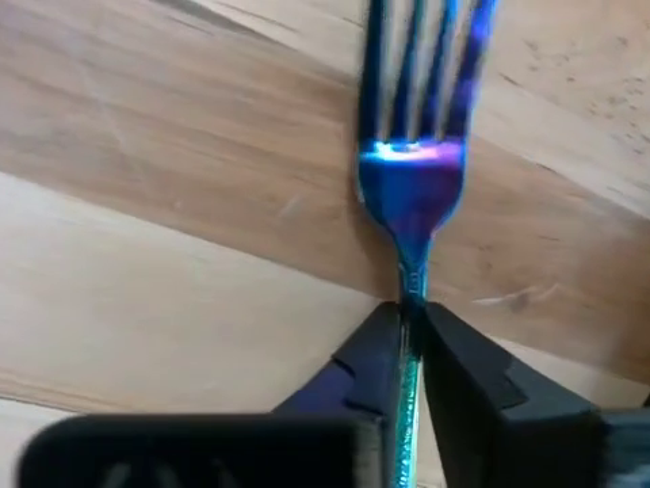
* **measured distance the point at (x=57, y=61) to the fork @ (x=412, y=176):** 2.9 inches
* **the fork @ (x=412, y=176) camera distance:** 3.7 inches
* **3D distance between the point at (x=427, y=418) and the point at (x=578, y=185):** 2.9 inches
* **the point at (x=302, y=174) z distance from camera:** 3.9 inches
* **farther one between the point at (x=427, y=418) and the point at (x=466, y=175):** the point at (x=427, y=418)
* **the point at (x=251, y=278) range from camera:** 4.2 inches
* **measured depth of the point at (x=559, y=342):** 4.5 inches
